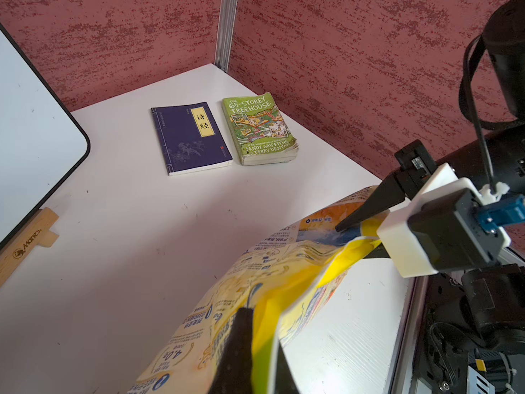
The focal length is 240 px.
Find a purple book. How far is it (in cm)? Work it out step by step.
Location: (192, 142)
Edge pixels: (160, 143), (218, 129)
Apparent size = √((218 − 160)² + (143 − 129)²) = 60 px
Real size ≈ 12.8 cm
Depth = focal length × real size ÷ apparent size = 240 × 12.8 ÷ 60 = 51.2 cm
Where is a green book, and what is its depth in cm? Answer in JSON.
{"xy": [266, 143], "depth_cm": 53.0}
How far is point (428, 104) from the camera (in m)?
0.526
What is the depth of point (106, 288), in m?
0.323
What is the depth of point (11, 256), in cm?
27.1
